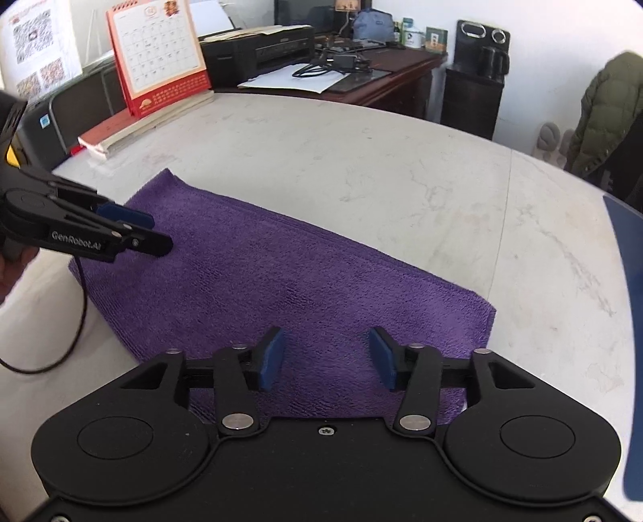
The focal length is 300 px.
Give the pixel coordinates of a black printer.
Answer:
(257, 50)

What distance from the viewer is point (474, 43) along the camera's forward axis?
1108 millimetres

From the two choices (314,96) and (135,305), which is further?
(314,96)

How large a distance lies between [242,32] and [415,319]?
2.987ft

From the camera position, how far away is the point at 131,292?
7.80 inches

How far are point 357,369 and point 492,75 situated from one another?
159.6 cm

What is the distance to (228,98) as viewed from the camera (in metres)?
0.520

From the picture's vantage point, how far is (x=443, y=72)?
4.176ft

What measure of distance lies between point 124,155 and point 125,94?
0.136m

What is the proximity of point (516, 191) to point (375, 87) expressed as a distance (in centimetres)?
50.7

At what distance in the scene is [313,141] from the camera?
355mm

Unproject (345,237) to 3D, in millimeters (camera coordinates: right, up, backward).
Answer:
(14, 21, -224)

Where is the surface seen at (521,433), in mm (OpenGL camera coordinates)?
(41, -35, -45)

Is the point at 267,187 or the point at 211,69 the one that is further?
the point at 211,69

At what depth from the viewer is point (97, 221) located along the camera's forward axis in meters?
0.153

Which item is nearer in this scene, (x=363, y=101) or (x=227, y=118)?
(x=227, y=118)

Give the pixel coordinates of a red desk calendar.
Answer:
[157, 56]

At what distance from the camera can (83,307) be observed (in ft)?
0.621

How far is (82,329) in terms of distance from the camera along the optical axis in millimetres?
179
